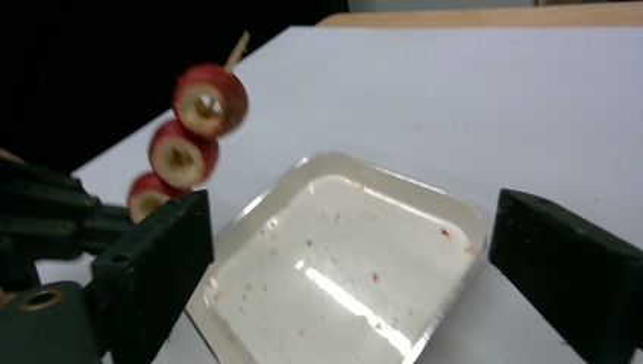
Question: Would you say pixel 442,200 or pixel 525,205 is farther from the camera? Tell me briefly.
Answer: My answer is pixel 442,200.

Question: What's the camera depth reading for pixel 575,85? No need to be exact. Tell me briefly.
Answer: About 0.25 meters from the camera.

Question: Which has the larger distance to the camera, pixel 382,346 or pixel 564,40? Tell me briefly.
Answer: Probably pixel 564,40.

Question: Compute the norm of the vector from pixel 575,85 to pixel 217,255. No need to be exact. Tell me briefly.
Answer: It comes to 0.29 meters.

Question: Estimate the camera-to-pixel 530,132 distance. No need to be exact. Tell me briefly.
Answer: It's roughly 0.23 meters from the lens.

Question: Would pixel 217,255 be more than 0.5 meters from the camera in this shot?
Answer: No.

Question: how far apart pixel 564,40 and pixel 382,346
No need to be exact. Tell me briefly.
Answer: Roughly 0.31 meters.

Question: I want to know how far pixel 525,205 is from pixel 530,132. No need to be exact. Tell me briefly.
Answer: approx 0.19 meters

